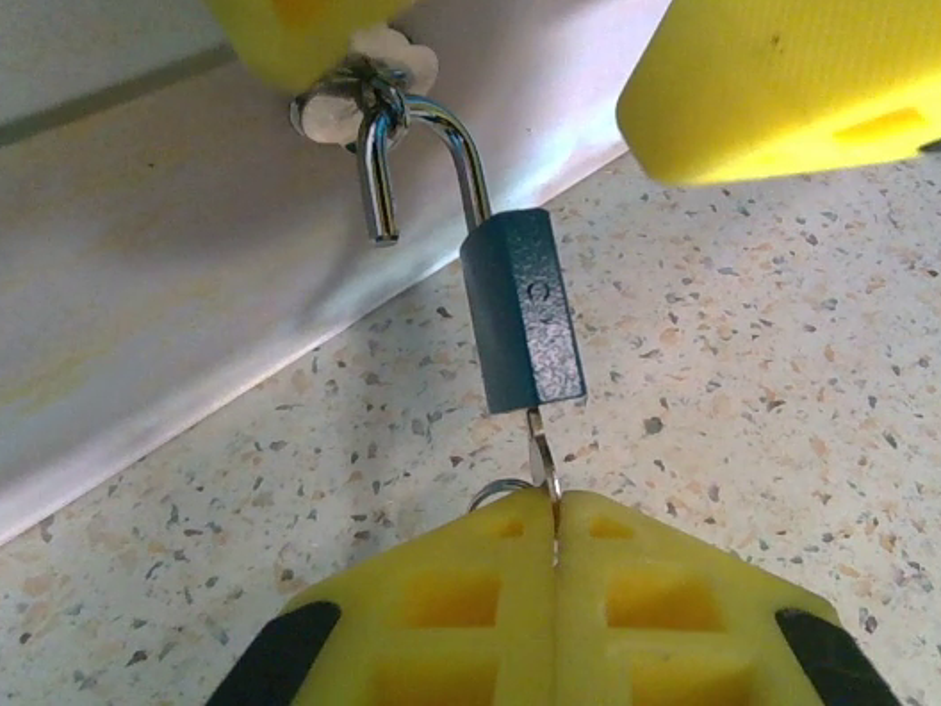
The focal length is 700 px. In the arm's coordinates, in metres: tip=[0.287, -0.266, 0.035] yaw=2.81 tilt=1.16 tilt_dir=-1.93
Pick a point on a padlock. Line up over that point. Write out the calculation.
Padlock: at (526, 311)
Where the gripper would land: (549, 586)
Offset right in the image ≈ -0.005 m
Offset up in the image ≈ 0.018 m
Image right, in the arm's axes = (cos(yaw), sin(yaw)) = (cos(2.81), sin(2.81)) = (-0.946, 0.326)
Image up, in the arm's axes = (-sin(yaw), cos(yaw)) = (-0.326, -0.946)
Move = offset right × image right + offset up × image up = -0.005 × (-0.946, 0.326) + 0.018 × (-0.326, -0.946) = (-0.001, -0.019) m
Goal = tip + move = (0.287, -0.266) + (-0.001, -0.019) = (0.286, -0.285) m
Length of the move = √((-0.001)² + (-0.019)²) = 0.019 m
Lined up before moving (within 0.02 m)? 0.019 < 0.02, so yes
